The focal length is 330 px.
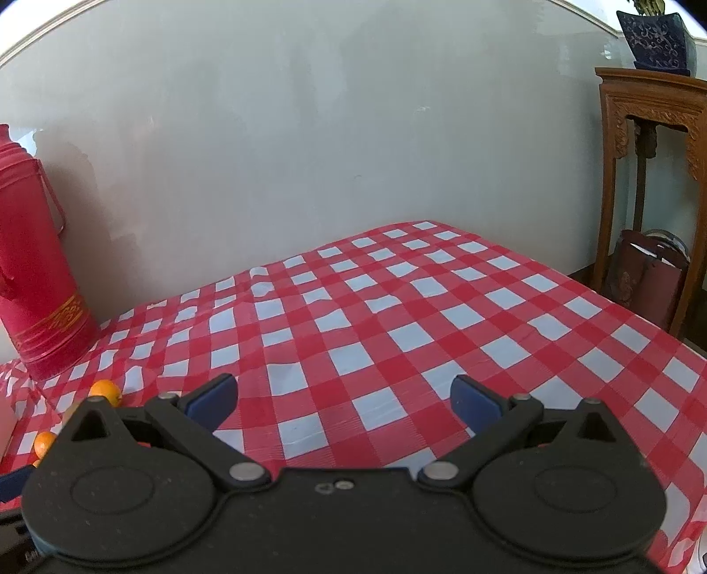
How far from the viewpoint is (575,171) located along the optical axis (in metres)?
0.685

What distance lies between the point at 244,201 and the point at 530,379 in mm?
455

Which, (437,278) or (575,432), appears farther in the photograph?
(437,278)

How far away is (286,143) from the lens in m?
0.470

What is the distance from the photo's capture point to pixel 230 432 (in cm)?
21.8

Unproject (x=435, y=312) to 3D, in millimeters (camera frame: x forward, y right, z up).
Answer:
(319, 90, -12)

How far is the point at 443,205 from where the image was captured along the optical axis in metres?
0.598

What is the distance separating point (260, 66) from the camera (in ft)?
1.325

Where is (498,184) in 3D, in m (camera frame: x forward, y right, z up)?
(0.620, 0.328, 0.247)

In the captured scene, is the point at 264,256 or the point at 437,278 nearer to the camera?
the point at 437,278

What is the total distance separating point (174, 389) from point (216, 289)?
0.223 m

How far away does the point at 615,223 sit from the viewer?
0.810 m

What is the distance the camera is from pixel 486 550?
1.40 inches

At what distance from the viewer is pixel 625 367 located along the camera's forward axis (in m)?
0.190

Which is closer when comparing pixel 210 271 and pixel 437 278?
pixel 437 278

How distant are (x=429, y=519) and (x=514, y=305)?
300 mm

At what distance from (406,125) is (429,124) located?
0.159 ft
